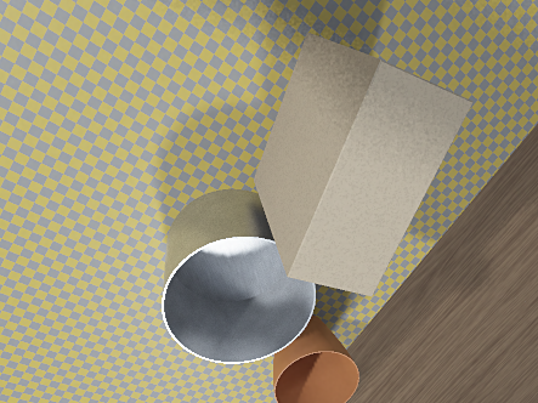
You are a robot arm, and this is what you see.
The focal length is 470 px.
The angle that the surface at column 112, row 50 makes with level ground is 0 deg.
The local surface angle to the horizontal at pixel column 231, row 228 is 90 deg.
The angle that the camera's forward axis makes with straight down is 24 deg.
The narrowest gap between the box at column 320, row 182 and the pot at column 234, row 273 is 1.2 cm.
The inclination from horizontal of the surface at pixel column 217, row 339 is 90 deg.
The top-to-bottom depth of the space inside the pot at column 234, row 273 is 9.4 cm.
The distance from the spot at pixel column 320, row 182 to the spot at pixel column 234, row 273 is 22.7 cm.
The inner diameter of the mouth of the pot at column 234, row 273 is 12.3 cm.
